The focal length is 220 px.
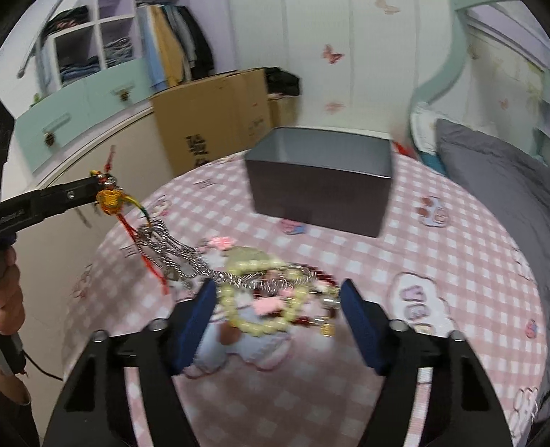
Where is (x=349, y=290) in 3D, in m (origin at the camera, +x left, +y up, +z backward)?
(-0.035, -0.032, -0.098)

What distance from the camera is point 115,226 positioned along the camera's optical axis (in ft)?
0.849

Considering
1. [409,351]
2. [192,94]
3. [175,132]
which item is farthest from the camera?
[175,132]

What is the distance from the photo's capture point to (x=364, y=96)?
1.092 metres

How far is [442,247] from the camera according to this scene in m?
0.175

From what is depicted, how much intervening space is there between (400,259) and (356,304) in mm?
117

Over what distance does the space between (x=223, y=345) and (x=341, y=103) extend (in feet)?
4.585

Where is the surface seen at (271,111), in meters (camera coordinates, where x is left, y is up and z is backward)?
(0.017, 0.580, -1.038)

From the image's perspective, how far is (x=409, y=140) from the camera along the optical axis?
107.1 cm

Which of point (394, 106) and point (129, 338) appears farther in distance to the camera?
point (394, 106)

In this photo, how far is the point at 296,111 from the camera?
1298 millimetres

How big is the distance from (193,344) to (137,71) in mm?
1193

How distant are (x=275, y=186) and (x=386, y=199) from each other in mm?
102

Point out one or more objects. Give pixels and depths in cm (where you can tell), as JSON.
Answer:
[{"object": "silver chain", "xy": [170, 249]}, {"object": "pink checked tablecloth", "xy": [437, 272], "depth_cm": 15.6}]

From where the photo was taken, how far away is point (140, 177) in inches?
33.64

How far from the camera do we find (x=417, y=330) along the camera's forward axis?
125 mm

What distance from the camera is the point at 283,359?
0.128 metres

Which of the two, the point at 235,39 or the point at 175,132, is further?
the point at 235,39
